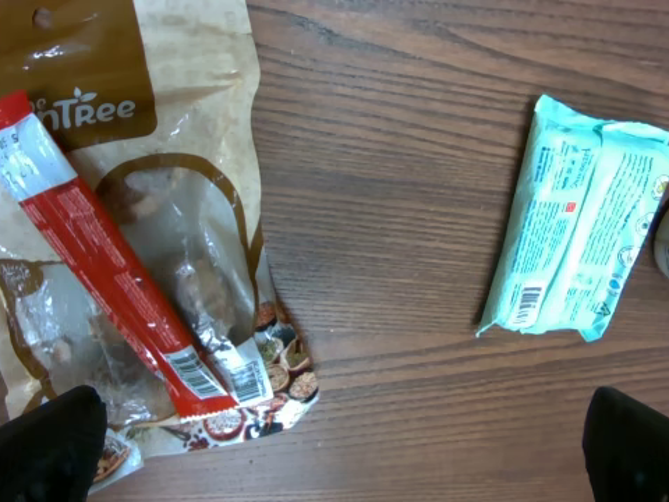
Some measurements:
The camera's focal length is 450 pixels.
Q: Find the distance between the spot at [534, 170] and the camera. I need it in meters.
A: Around 0.223 m
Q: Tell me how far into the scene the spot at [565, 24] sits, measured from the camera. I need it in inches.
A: Around 8.5 in
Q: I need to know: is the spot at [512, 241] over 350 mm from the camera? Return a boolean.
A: False
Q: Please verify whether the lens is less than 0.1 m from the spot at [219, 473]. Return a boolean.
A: False
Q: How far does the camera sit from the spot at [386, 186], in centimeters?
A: Around 23.1 cm
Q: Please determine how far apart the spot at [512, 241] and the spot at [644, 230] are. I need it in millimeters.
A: Around 67 mm
